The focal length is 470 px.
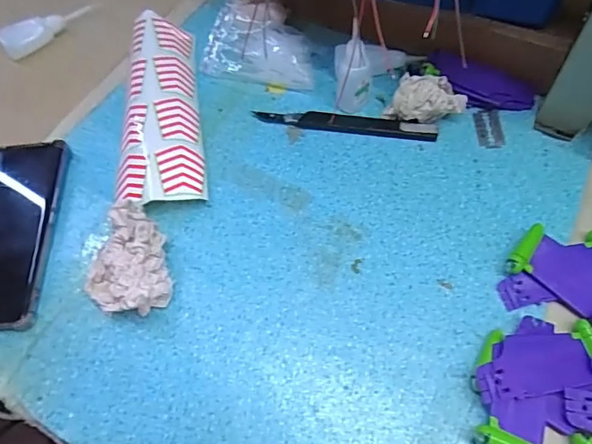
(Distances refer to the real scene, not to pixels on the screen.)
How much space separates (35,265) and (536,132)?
1.399ft

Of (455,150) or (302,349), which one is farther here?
(455,150)

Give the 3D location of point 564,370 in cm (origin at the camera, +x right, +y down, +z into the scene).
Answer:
(17.4, 9.6, 29.6)

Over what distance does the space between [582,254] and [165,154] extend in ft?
1.09

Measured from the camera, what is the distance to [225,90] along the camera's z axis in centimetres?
45.2

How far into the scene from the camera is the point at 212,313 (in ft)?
1.14

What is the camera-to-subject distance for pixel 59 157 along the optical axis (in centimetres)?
41.7

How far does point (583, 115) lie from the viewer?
1.231 feet

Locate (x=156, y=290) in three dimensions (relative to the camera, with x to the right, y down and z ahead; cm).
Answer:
(-10.0, 4.9, 33.6)

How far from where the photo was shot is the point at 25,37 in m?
0.48

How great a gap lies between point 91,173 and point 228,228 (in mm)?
139

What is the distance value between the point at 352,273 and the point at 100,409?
19.9 centimetres

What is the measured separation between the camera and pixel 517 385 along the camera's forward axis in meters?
0.29

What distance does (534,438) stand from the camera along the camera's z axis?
0.28 m

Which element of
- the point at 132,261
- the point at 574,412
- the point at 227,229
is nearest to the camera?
the point at 574,412

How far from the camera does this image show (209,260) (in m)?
0.37

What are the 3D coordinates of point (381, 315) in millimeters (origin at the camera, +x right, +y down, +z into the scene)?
(61, 68, 335)

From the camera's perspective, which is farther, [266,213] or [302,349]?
[266,213]

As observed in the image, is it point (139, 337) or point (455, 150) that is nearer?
point (139, 337)

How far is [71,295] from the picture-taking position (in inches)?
14.28

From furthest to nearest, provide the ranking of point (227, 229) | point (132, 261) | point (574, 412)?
point (227, 229) → point (132, 261) → point (574, 412)

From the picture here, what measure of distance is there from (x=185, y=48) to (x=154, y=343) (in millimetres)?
287

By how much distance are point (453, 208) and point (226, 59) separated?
10.20 inches
